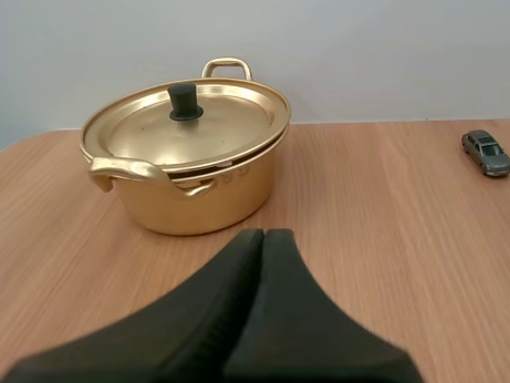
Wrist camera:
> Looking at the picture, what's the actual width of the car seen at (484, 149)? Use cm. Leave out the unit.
2.9
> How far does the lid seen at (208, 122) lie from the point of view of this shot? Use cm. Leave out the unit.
34.8
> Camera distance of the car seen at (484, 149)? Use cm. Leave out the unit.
40.9
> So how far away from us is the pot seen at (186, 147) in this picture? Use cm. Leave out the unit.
31.5
